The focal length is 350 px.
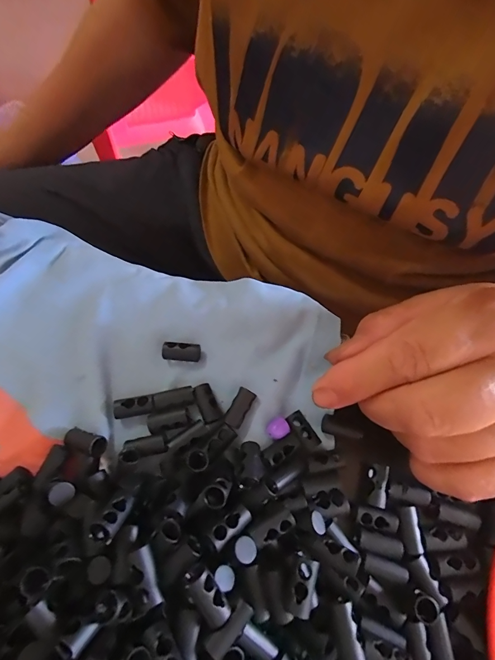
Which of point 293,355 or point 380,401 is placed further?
point 293,355

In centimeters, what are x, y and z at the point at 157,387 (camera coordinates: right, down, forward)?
(-4.4, 2.8, 16.9)

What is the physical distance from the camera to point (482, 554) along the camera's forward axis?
14.5 centimetres

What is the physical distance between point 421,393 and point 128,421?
4.93 inches

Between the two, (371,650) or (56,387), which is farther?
(56,387)

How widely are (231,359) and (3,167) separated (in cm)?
32.0

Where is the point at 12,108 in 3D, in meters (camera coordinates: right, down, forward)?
(-0.726, -0.687, 1.074)

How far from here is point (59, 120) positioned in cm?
34.0

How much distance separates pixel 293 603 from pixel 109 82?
435 mm

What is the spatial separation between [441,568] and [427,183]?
0.177 metres

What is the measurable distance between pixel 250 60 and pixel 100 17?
22.4 centimetres

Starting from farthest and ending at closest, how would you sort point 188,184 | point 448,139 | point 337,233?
point 188,184
point 337,233
point 448,139

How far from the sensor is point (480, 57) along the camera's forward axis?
5.70 inches

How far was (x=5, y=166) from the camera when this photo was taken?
0.329m

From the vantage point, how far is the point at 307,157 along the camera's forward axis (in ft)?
0.669

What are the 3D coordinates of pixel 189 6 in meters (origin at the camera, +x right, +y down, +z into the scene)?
(-0.043, -0.240, 0.257)

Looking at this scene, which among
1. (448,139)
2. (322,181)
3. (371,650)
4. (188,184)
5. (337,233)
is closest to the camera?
(371,650)

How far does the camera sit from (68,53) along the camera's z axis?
1.073 ft

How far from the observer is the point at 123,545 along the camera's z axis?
125 millimetres

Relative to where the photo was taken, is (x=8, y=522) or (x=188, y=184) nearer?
(x=8, y=522)

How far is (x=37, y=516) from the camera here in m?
0.132

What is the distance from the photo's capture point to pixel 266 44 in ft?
0.614
